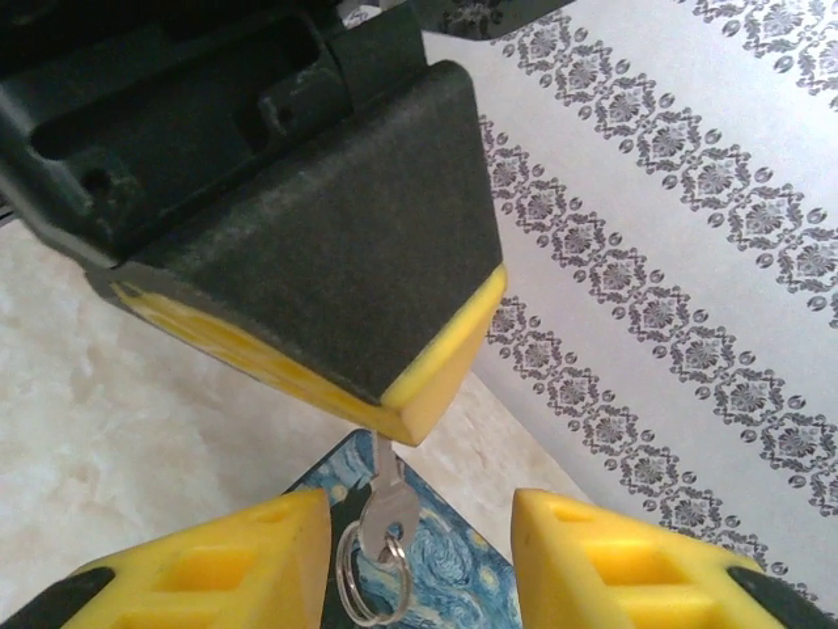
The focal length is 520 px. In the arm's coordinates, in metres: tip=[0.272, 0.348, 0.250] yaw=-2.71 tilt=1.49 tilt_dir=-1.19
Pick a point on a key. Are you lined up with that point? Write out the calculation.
Key: at (382, 505)
Going straight down, the gripper lands: below the picture
Offset right in the picture ≈ -0.001 m
Offset up in the picture ≈ 0.013 m
Picture right, in the arm's axes = (cos(yaw), sin(yaw)) = (cos(-2.71), sin(-2.71)) = (-0.908, -0.418)
Picture up, in the arm's axes = (-sin(yaw), cos(yaw)) = (0.418, -0.908)
Move = offset right × picture right + offset up × picture up = -0.001 × (-0.908, -0.418) + 0.013 × (0.418, -0.908) = (0.006, -0.011) m
Goal = tip + move = (0.272, 0.348) + (0.006, -0.011) = (0.278, 0.337) m
Distance to move = √(0.006² + (-0.011)²) = 0.013 m
Lined up (within 0.02 m)? 0.013 < 0.02, so yes
